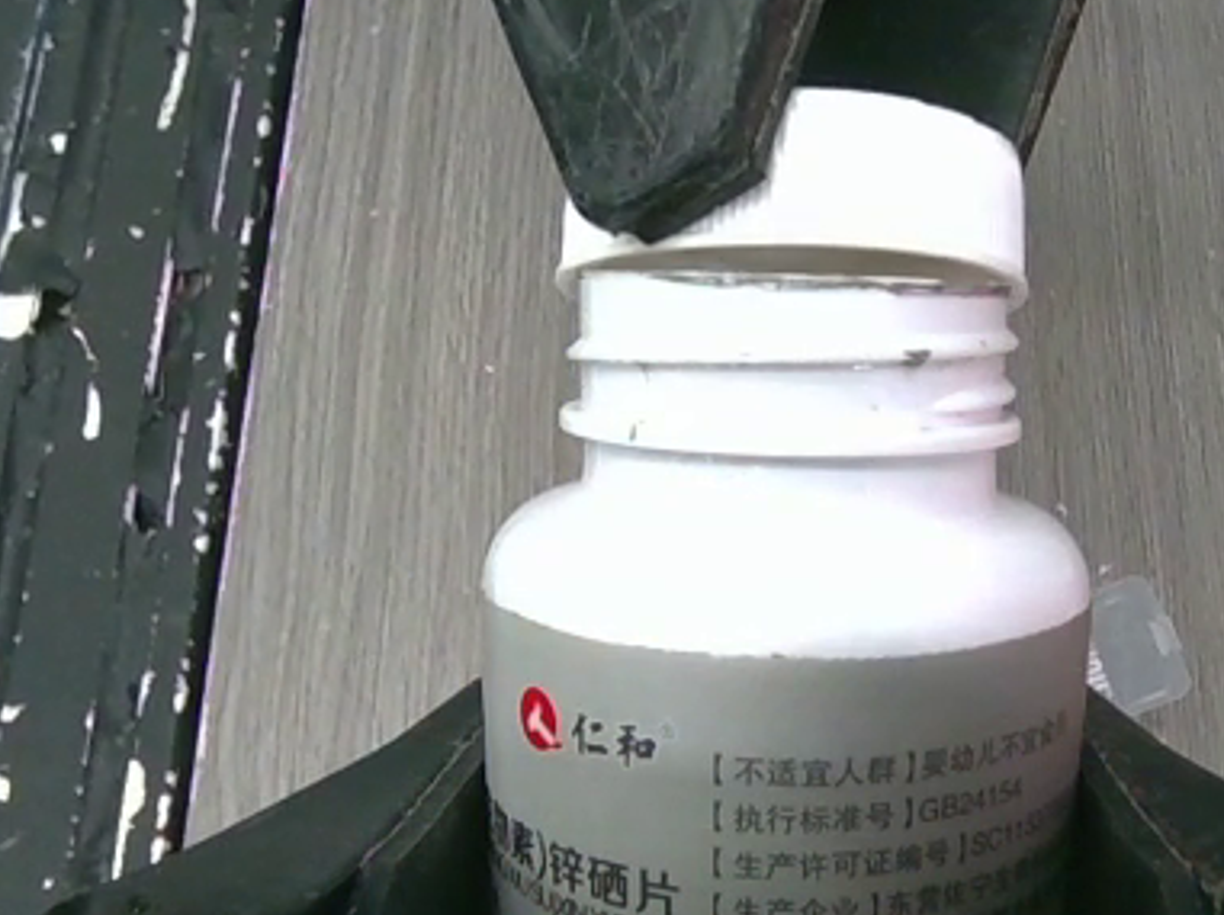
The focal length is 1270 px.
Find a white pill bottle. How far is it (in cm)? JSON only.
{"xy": [788, 643], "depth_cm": 8.4}
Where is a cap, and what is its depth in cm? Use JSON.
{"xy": [872, 174], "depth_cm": 8.8}
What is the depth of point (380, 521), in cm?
30.2
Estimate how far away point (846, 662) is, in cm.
8.5
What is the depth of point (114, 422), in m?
0.301
